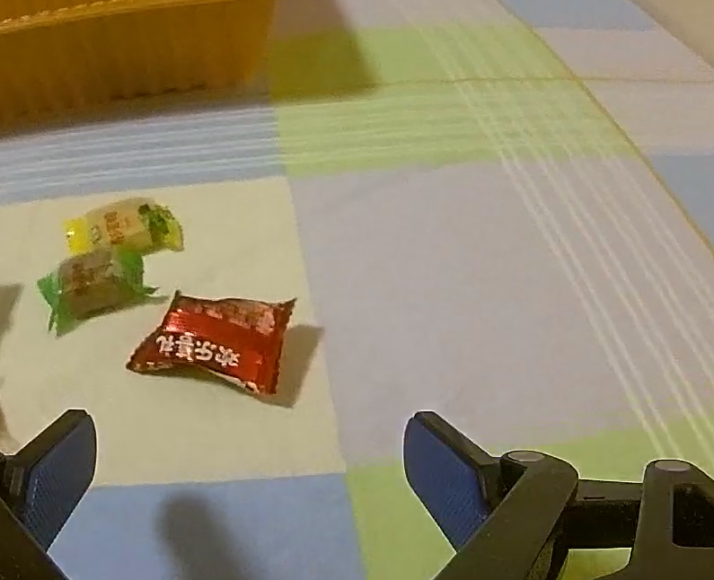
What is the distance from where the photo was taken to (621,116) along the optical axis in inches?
13.16

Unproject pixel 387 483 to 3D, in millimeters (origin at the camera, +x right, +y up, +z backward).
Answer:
(10, -56, -189)

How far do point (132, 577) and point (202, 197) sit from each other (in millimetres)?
165

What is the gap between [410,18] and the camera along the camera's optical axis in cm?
41.1

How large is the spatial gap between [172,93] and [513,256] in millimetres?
202

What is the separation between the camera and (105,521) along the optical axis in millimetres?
176

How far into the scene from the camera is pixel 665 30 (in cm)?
41.8

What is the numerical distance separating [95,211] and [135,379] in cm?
8.2

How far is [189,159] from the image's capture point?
299mm

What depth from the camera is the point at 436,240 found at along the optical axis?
0.865 feet

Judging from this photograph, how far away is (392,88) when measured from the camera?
346 mm

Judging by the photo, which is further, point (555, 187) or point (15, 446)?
point (555, 187)

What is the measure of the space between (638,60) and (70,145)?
0.340 meters

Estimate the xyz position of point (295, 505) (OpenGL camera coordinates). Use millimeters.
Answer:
(-16, -61, -183)

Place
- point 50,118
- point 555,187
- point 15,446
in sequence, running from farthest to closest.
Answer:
1. point 50,118
2. point 555,187
3. point 15,446

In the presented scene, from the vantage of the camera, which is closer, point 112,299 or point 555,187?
point 112,299

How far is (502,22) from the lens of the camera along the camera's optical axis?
1.348 ft

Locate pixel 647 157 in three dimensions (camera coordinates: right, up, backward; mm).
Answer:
(147, 63, -309)

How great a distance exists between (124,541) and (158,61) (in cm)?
24.3

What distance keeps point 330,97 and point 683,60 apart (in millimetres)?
242

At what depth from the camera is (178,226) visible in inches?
10.31

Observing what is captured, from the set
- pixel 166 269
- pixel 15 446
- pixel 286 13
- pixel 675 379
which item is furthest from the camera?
pixel 286 13

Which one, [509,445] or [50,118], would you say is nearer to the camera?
[509,445]
